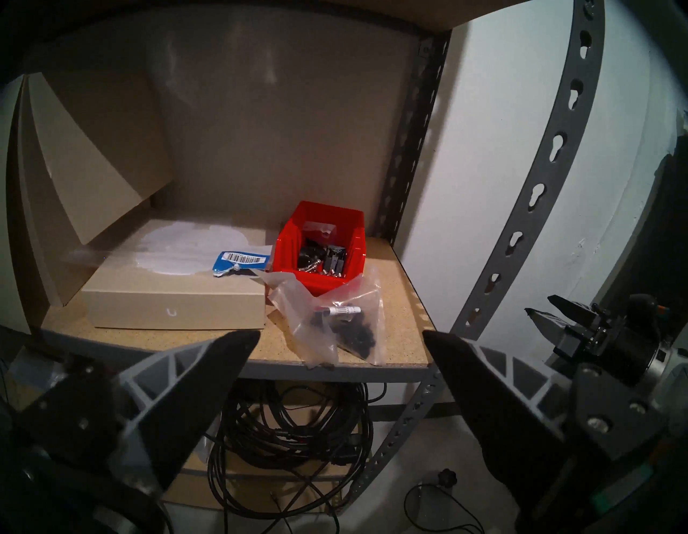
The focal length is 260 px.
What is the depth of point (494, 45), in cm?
37.0
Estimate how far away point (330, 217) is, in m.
0.425
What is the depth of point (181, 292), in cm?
23.2
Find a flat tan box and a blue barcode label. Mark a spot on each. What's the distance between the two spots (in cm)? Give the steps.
Flat tan box: pixel (175, 294), depth ~ 23.0 cm
Blue barcode label: pixel (240, 261), depth ~ 28.0 cm
Gap in the image plane ~ 5.4 cm
Depth gap = 28.0 - 23.0 = 5.0 cm
Distance = sqrt(gap in the image plane**2 + depth gap**2) = sqrt(5.4**2 + 5.0**2) = 7.4 cm
